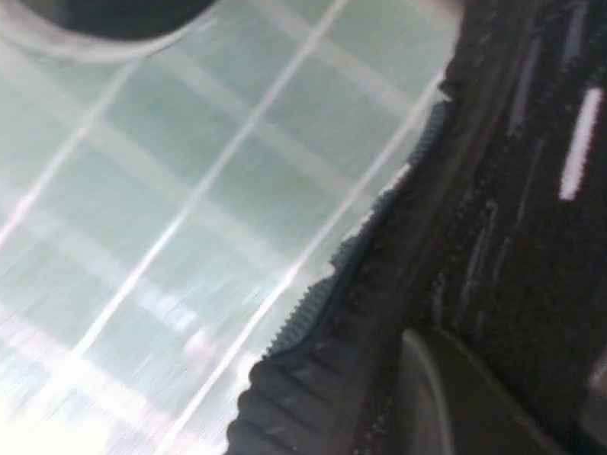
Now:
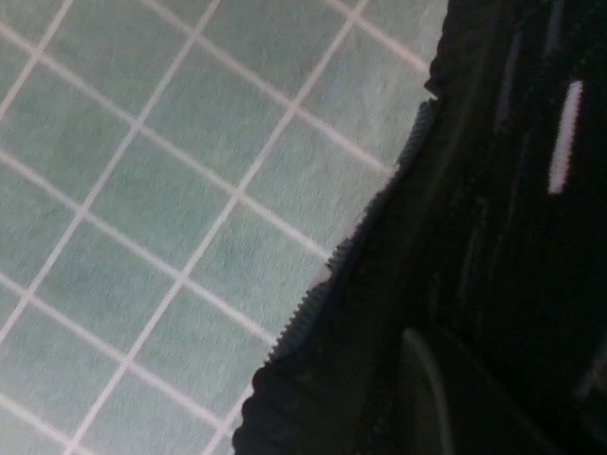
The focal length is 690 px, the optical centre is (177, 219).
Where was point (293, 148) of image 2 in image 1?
out of view
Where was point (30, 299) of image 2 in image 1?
out of view
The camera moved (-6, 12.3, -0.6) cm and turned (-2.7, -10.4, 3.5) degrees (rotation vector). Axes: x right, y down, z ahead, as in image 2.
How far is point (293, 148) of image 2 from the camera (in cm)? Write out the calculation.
In image 1: out of view, so can't triangulate
Estimated depth ≈ 27.4 cm
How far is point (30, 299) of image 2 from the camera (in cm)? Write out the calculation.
In image 1: out of view, so can't triangulate
Estimated depth ≈ 28.2 cm
